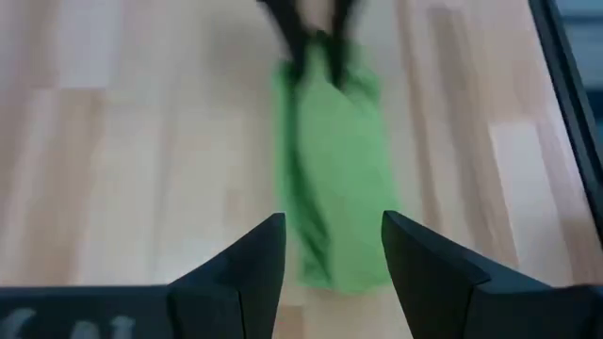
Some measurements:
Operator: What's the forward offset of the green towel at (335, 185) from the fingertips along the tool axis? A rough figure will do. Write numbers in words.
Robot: Three inches
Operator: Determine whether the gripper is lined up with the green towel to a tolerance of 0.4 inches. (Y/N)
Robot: N
